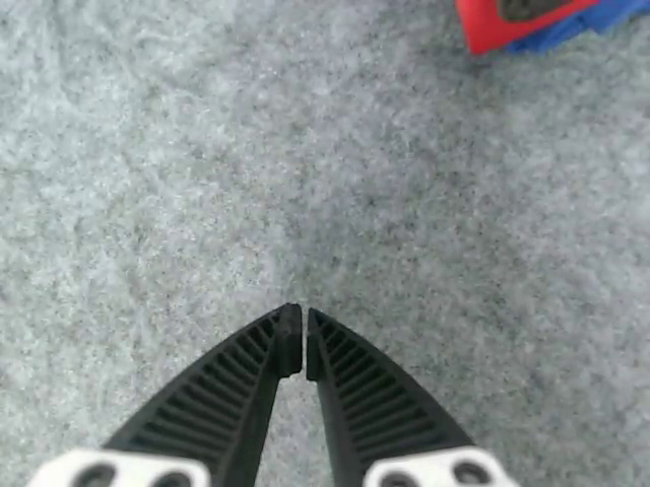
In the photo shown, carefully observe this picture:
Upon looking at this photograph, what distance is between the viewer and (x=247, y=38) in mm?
139

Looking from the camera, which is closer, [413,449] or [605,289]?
[413,449]

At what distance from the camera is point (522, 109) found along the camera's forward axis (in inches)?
4.67

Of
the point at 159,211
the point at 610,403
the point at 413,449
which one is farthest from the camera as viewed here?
the point at 159,211

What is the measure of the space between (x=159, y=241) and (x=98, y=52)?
0.07 meters

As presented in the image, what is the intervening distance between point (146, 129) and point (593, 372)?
0.14 meters

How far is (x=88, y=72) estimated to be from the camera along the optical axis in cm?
15.3

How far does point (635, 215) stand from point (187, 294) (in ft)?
0.40

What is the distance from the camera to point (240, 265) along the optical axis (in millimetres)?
138

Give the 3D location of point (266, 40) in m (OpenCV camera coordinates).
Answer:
(-0.016, -0.059, 0.138)

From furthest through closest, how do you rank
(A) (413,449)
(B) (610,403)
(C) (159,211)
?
(C) (159,211) > (B) (610,403) > (A) (413,449)

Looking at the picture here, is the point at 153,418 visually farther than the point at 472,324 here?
No

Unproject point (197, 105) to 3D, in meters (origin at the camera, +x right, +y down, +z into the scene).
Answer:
(-0.038, -0.041, 0.143)

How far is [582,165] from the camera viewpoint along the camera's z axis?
115 millimetres

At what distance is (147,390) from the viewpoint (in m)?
0.14

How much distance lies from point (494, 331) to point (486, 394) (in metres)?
0.02

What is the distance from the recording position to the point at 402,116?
0.13 metres

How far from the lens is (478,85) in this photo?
122 millimetres

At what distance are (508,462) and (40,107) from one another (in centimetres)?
17.9

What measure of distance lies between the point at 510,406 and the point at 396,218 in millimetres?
56

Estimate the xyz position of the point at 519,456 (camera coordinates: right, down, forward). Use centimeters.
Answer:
(5.1, 5.5, 11.8)

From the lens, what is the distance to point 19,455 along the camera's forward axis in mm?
156
